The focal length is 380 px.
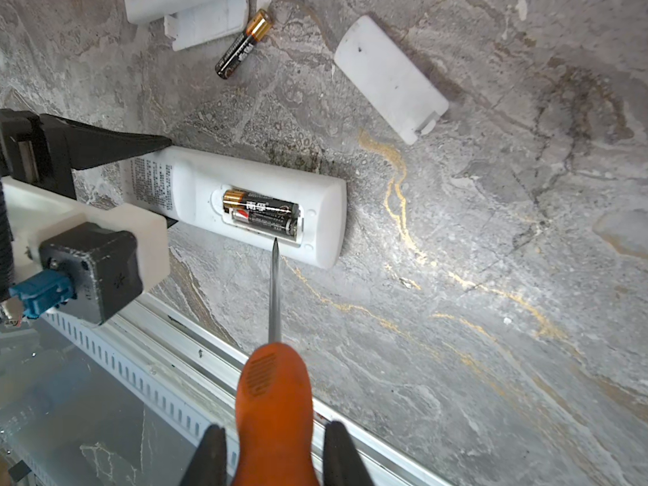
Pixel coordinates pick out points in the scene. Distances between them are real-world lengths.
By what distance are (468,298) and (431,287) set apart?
0.018 m

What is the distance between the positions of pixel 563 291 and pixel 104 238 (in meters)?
0.204

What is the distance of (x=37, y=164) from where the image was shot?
0.180 m

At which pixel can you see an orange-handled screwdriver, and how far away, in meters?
(274, 412), 0.085 meters

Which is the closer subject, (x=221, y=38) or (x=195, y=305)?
(x=221, y=38)

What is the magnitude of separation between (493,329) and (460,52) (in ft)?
0.418

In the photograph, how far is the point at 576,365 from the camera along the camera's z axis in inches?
7.89

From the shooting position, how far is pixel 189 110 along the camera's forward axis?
0.810ft

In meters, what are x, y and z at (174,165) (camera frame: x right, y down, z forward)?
(-0.101, -0.049, 0.241)

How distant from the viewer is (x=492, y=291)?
0.204 meters

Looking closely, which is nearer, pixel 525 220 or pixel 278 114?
pixel 525 220

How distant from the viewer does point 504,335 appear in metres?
0.209

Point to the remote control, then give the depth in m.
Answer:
[314, 223], 0.208 m

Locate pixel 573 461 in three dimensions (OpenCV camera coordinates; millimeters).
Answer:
(123, 102, 216)

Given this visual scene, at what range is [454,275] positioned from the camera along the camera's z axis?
21.0cm

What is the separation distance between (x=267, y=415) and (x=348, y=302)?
0.160 m

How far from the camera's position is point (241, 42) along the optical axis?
206mm

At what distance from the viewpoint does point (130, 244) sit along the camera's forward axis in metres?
0.150

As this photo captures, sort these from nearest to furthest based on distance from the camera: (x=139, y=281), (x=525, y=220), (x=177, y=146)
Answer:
(x=139, y=281), (x=525, y=220), (x=177, y=146)

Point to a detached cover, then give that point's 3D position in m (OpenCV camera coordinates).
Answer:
(208, 19), at (-0.070, -0.126, 0.216)
